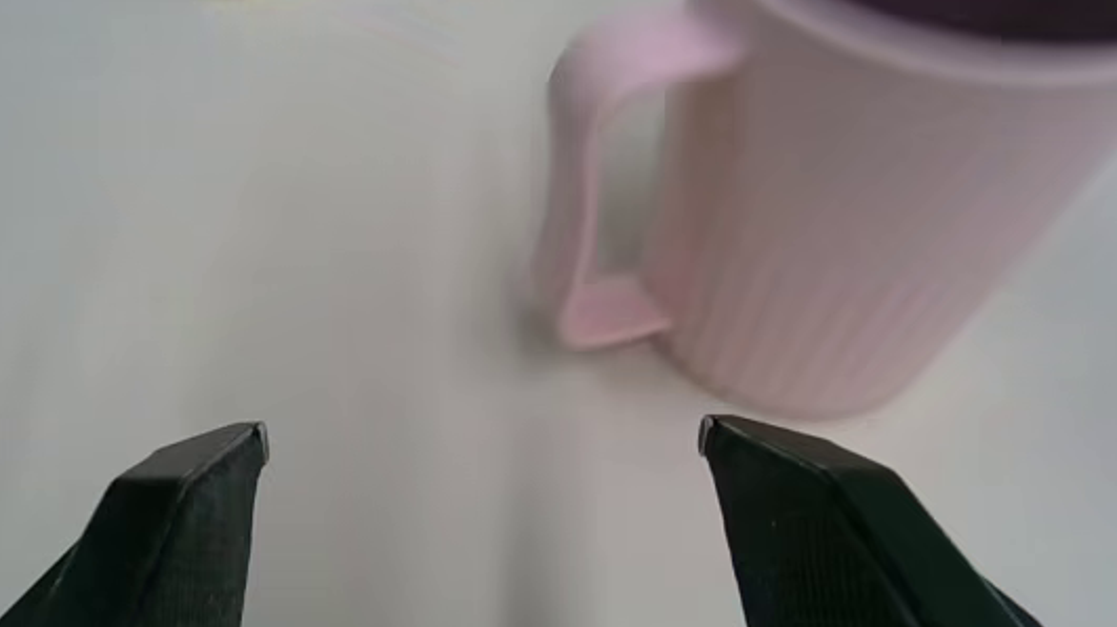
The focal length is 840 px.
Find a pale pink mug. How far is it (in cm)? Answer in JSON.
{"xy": [863, 165], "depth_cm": 13.5}
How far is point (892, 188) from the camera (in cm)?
13.6
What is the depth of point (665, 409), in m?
0.197
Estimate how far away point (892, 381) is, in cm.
18.6
